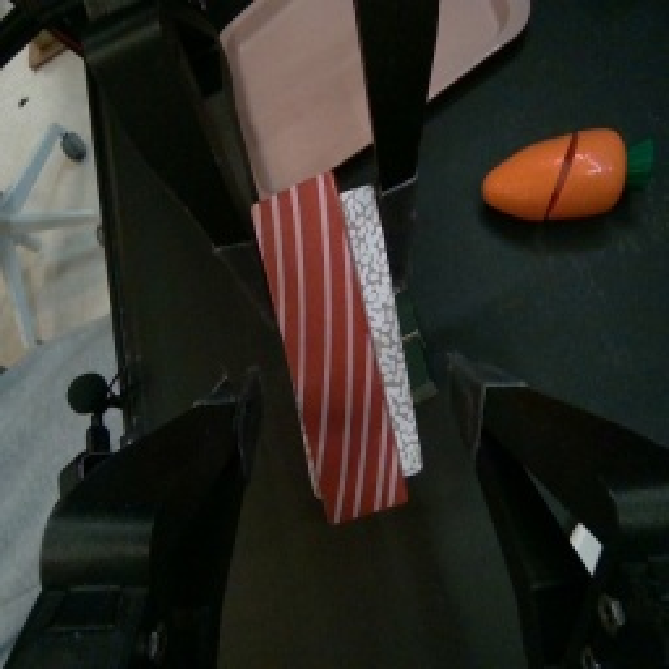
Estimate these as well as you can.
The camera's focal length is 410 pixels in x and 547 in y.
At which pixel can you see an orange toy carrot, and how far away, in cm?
[557, 179], 21.7 centimetres

